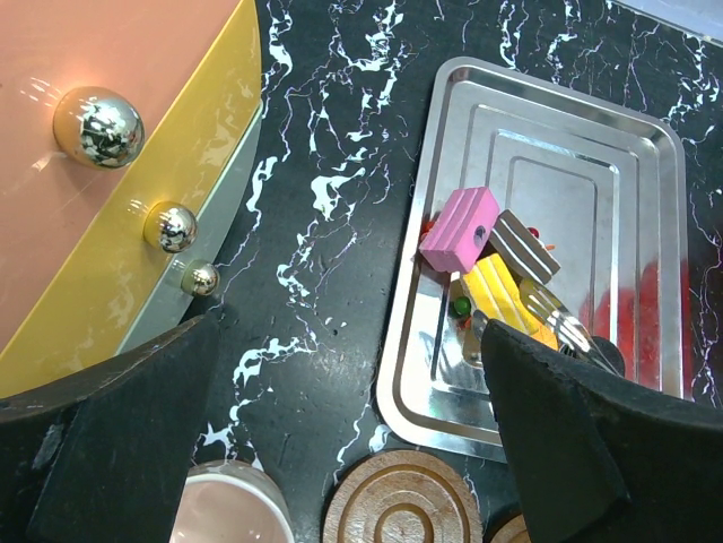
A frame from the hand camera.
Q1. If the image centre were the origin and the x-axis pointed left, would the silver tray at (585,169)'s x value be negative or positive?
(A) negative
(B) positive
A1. (A)

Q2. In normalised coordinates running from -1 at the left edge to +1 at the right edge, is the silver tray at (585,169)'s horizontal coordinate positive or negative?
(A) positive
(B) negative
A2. (A)

